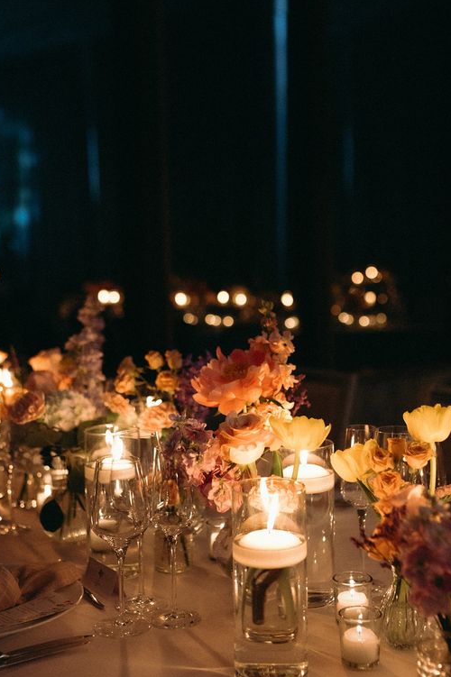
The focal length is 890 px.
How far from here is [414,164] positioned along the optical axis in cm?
729

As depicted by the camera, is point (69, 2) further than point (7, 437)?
Yes

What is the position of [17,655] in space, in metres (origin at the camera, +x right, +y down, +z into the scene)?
(-0.28, 0.42, 1.17)

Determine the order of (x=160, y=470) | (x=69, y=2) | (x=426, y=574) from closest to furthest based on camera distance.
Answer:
1. (x=426, y=574)
2. (x=160, y=470)
3. (x=69, y=2)

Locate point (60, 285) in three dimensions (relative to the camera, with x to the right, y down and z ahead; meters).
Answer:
(-1.79, -0.58, 9.70)

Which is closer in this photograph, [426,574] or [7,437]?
[426,574]

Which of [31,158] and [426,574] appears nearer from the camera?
[426,574]

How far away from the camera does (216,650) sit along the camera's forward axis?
1.20 metres

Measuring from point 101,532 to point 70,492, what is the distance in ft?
1.45

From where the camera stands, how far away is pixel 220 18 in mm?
7873

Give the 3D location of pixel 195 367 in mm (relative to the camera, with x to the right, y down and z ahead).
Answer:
(-52, 50, 1542)

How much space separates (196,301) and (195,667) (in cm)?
586

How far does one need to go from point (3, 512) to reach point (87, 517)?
361 millimetres

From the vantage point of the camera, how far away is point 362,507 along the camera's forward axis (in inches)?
60.9

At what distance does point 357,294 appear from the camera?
6004mm

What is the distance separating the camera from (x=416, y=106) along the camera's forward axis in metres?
7.25

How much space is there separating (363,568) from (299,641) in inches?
17.6

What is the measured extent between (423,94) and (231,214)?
1925mm

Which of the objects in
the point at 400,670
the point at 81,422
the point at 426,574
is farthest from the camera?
the point at 81,422

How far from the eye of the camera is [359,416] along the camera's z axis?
418cm

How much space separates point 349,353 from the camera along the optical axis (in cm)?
520

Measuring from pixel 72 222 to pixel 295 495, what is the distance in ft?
28.4

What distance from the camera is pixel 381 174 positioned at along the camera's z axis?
7.40 metres
